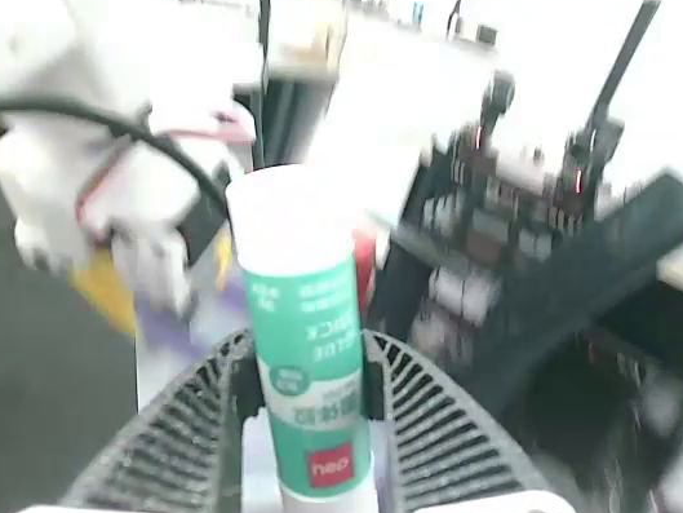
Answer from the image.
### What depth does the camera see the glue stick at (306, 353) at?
About 11 centimeters

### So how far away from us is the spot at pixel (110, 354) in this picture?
About 43 centimeters

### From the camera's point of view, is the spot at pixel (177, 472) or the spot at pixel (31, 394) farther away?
The spot at pixel (31, 394)

